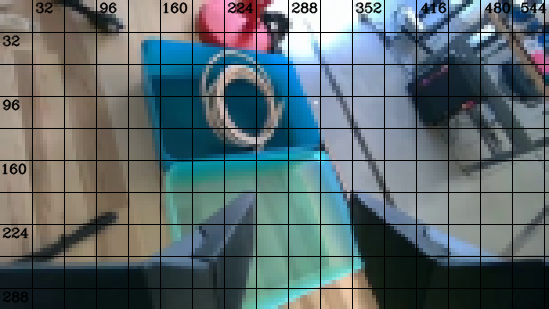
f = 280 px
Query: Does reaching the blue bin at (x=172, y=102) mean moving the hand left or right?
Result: left
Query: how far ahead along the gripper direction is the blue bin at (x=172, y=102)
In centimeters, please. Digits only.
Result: 33.1
